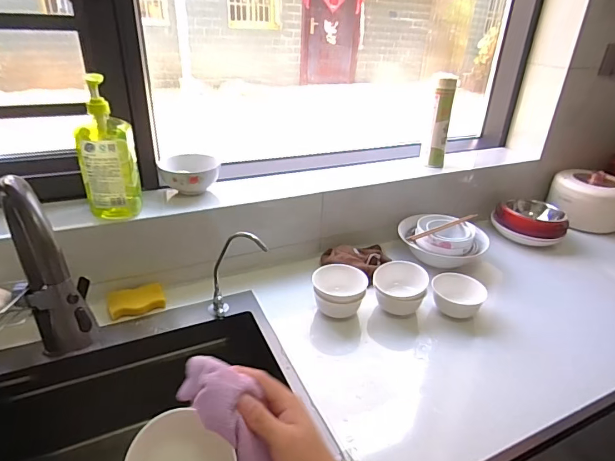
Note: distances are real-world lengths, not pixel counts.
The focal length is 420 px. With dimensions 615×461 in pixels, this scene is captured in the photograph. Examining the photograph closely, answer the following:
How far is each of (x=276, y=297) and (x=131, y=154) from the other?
488 millimetres

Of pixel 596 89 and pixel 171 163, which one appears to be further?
pixel 596 89

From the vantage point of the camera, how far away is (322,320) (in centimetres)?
88.8

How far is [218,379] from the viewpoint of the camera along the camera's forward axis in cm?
40.0

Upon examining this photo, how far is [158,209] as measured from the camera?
90.4cm

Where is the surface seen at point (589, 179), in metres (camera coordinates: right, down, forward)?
(0.972, -0.175, 1.411)

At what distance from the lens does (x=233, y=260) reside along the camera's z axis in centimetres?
105.3

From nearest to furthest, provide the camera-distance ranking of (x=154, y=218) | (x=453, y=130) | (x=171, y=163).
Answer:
(x=154, y=218) → (x=171, y=163) → (x=453, y=130)

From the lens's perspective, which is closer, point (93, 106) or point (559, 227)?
point (93, 106)

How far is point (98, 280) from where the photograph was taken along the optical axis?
850mm

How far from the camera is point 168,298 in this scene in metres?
0.89

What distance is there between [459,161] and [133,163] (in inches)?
52.75

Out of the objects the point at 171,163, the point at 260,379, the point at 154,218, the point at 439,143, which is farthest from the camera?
the point at 439,143

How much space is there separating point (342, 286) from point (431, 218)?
0.39 meters

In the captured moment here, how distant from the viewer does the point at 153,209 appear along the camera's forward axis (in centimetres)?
89.9

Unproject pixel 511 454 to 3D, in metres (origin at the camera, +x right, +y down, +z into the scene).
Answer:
(0.379, 0.416, 0.764)

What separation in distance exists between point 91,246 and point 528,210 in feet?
4.05

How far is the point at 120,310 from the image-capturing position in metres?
0.86

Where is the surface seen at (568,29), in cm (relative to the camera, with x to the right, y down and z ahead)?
(79.5, -61.3, 124.6)

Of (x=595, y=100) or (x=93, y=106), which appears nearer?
(x=93, y=106)

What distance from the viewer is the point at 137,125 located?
3.008 feet

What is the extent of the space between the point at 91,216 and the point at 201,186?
0.767 feet

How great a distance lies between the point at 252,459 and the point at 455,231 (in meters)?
0.86
